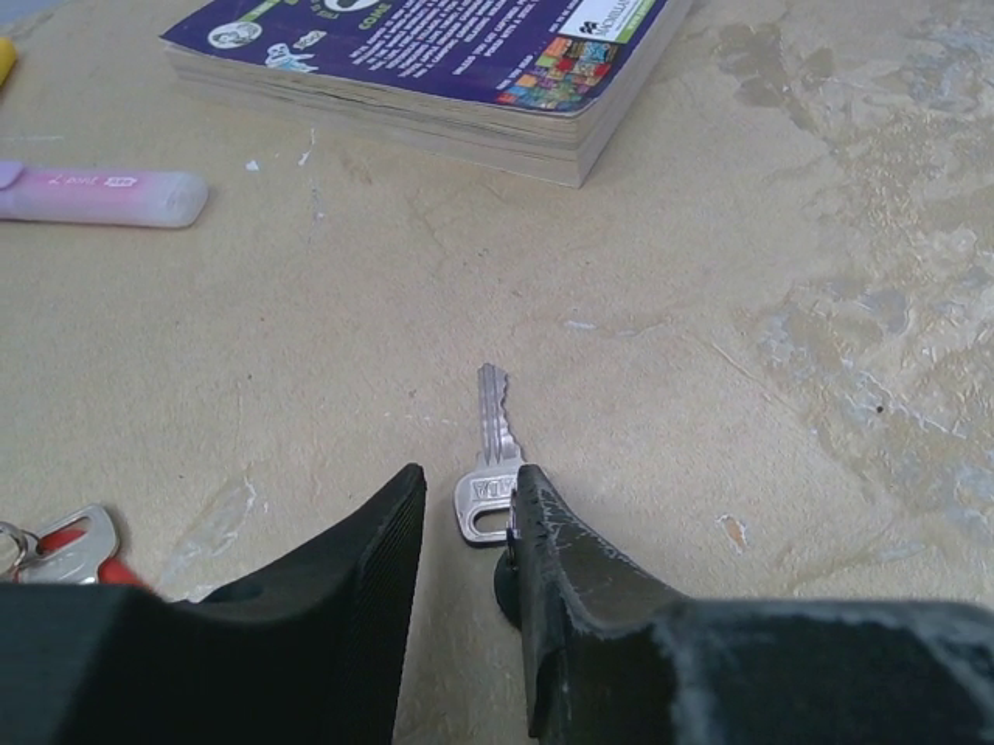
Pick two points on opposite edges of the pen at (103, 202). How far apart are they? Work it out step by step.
True size ≈ 2.0 cm
Edge pixels: (102, 222), (105, 169)
Apparent size = √((105 − 102)² + (222 − 169)²) = 53 px
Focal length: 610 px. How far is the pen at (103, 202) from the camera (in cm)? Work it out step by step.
Distance from the camera = focal length × true size / apparent size = 610 × 2.0 / 53 = 23.0 cm
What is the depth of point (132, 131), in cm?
27.1
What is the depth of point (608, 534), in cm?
14.9
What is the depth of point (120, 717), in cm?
3.3
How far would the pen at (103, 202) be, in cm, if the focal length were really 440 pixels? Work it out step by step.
Distance from the camera = focal length × true size / apparent size = 440 × 2.0 / 53 = 16.6 cm
